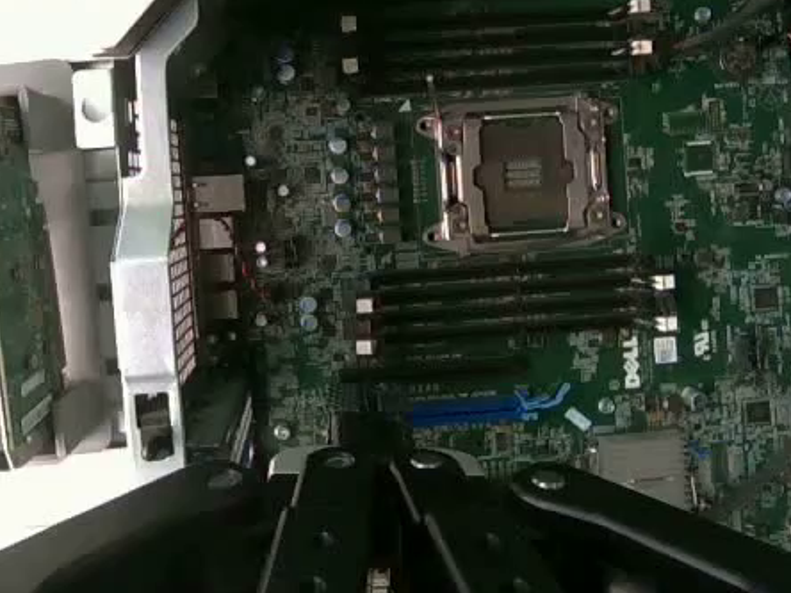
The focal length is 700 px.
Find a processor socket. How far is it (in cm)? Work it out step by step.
Pixel: (524, 182)
Endpoints: (439, 181), (604, 167)
Span in pixels = sqrt((604 - 439)**2 + (181 - 167)**2) = 166 px
Actual span ~ 8.4 cm
Depth = focal length * actual span / span in pixels = 700 * 8.4 / 166 = 35.4 cm
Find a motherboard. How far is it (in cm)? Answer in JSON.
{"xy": [496, 223], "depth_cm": 35.2}
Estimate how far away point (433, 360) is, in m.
0.355
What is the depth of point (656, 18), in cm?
35.1
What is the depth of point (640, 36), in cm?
34.1
